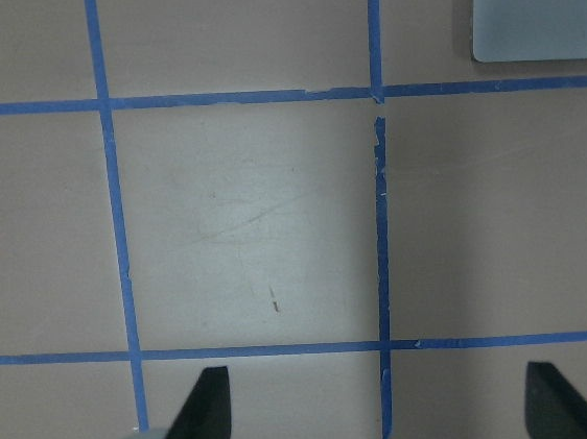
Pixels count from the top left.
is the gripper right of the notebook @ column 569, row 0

Nope.

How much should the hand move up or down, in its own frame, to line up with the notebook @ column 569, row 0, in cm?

19.7 centimeters up.

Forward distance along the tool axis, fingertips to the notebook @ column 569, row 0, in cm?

27.1 centimeters.

